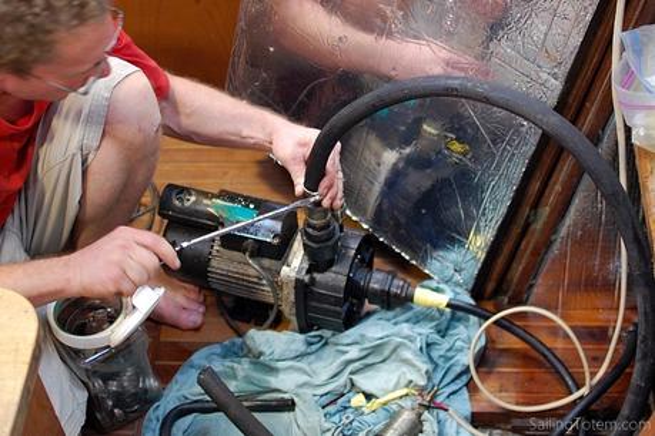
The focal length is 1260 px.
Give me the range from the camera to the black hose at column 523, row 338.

2.07 m.

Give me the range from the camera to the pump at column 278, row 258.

2.02 m.

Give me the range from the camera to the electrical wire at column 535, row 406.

2.01 m.

